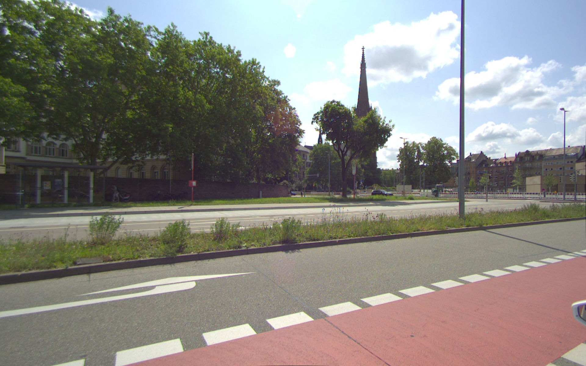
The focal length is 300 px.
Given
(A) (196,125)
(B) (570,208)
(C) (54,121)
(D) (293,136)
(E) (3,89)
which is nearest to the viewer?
(B) (570,208)

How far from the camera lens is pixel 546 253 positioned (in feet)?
22.1

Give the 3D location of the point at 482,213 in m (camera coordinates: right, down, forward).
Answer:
(7.99, 1.17, 12.81)

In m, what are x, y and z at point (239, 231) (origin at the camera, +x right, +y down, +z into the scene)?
(-1.39, 1.12, 7.46)

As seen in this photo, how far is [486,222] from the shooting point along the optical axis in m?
11.0

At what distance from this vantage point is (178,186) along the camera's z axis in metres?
34.7

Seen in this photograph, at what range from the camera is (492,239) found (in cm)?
825

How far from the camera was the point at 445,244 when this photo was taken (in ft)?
24.3

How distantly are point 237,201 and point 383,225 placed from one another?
1583 centimetres

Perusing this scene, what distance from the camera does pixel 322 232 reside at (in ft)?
26.1

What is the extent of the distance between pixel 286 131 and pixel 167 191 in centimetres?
2117

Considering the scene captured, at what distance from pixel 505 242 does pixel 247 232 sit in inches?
260

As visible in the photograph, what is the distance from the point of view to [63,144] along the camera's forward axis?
191 ft

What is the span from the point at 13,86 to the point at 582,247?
27.0m

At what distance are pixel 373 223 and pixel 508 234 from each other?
4.05m

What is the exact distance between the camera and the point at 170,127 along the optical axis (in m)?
26.5

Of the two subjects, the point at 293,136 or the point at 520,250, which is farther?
the point at 293,136

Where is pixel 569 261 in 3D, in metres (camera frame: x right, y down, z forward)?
(5.60, 1.49, 6.13)

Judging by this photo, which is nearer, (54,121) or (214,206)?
(214,206)

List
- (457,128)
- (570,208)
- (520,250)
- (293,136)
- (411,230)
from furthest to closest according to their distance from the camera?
(293,136) → (570,208) → (457,128) → (411,230) → (520,250)

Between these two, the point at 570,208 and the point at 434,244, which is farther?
the point at 570,208

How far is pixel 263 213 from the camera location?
1654 cm

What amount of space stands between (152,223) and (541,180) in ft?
251
